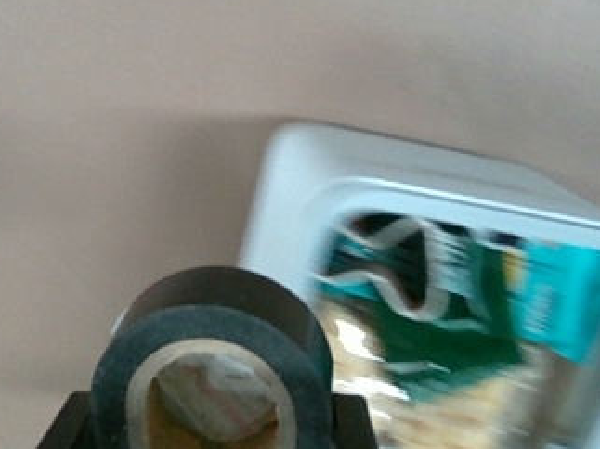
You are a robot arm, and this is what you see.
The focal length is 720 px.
Question: what is distance of the small black tape roll at pixel x=214, y=429 to the camera
I need it in millimetres. Leave out the unit.
Answer: 154

Question: Point x=396, y=119: less than 600 millimetres from camera?
Answer: Yes.

Question: If I'm looking through this camera, how far away is point x=498, y=286, in millimetres? Leave out the unit.
Answer: 277

Question: Tell me the distance between point x=372, y=104 and the small black tape roll at pixel x=214, y=429. I need it in millimetres. Leave out the unit.
Answer: 229

Question: Is point x=461, y=405 farther from the camera than point x=372, y=104, or is it the other way around?
Answer: point x=372, y=104

Question: Given point x=246, y=351 and point x=275, y=238, return the one farther from the camera.
Answer: point x=275, y=238

Question: From where this photo was taken, how far away is point x=571, y=442, in millimetres? Leave out the unit.
Answer: 308

